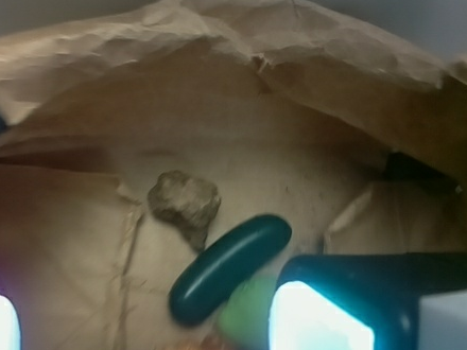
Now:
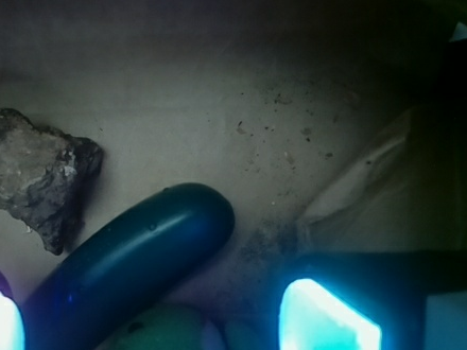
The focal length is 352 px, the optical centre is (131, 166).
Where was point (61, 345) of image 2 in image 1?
[207, 296]
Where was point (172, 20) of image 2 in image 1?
[257, 133]
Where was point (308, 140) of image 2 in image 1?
[321, 199]
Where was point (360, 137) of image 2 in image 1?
[347, 198]
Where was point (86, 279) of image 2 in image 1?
[222, 259]
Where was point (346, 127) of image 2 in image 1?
[340, 193]
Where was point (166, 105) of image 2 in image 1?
[248, 175]
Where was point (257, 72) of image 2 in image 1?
[295, 162]
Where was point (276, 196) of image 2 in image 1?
[306, 227]
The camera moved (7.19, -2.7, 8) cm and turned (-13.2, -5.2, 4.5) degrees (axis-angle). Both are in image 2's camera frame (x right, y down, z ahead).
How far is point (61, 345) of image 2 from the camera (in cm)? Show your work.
In image 1: (207, 296)
Lens distortion: small
With the camera's turn undone = (207, 296) rotated by (13.2, 5.2, -4.5) degrees = (243, 204)
Disparity in x = 243 - 61 = 182 px
Pixels from centre = 243 - 131 = 112 px
Depth = (focal length * move right - pixels from centre * move ahead) / disparity = (352 * 7.19 - 112 * 8) / 182 = (2530.88 - 896) / 182 = 1634.88 / 182 = 9.0 cm
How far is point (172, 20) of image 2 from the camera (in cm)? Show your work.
In image 1: (257, 133)
Lens distortion: small
With the camera's turn undone = (257, 133) rotated by (13.2, 5.2, -4.5) degrees = (296, 32)
Disparity in x = 296 - 172 = 124 px
Pixels from centre = 296 - 131 = 165 px
Depth = (focal length * move right - pixels from centre * move ahead) / disparity = (352 * 7.19 - 165 * 8) / 124 = (2530.88 - 1320) / 124 = 1210.88 / 124 = 9.8 cm
